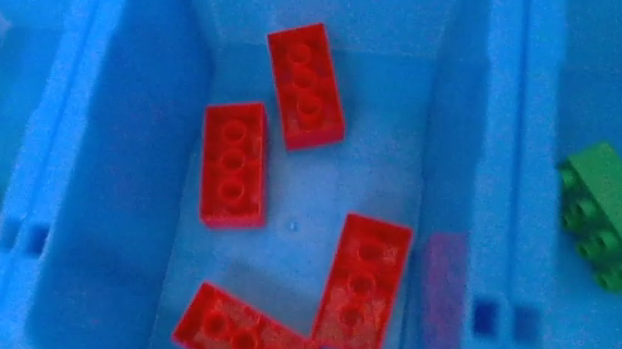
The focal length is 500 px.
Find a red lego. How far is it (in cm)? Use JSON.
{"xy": [309, 101], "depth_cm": 26.0}
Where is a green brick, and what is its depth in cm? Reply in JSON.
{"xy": [608, 212], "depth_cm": 21.4}
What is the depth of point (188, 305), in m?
0.261
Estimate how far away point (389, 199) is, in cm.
25.9
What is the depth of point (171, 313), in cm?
26.1
